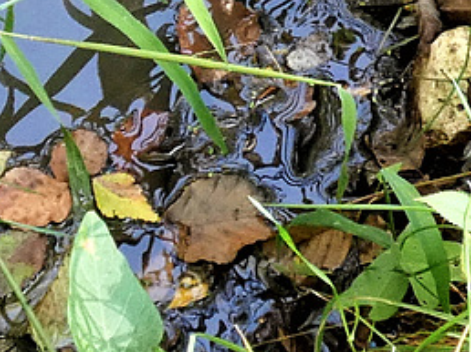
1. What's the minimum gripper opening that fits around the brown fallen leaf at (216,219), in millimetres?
46 mm
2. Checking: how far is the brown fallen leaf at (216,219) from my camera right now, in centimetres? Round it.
57 cm
